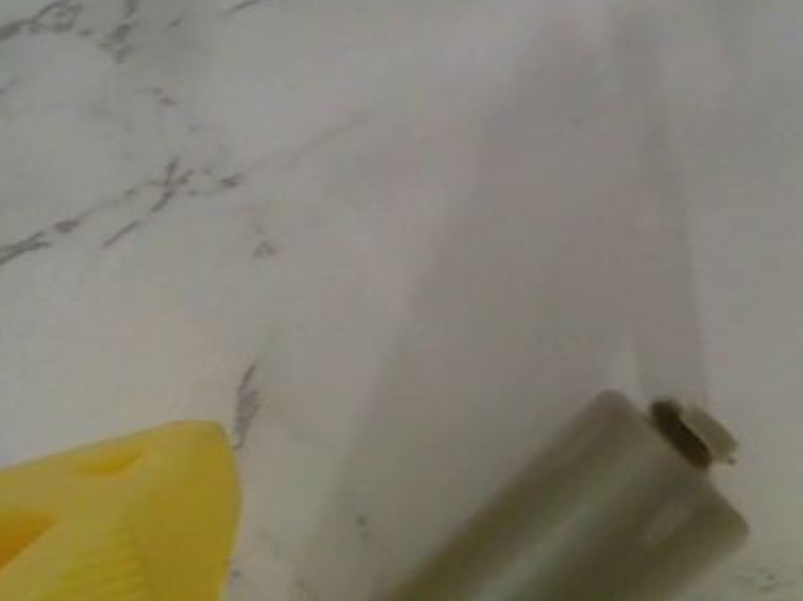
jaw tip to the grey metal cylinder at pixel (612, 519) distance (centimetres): 1.1
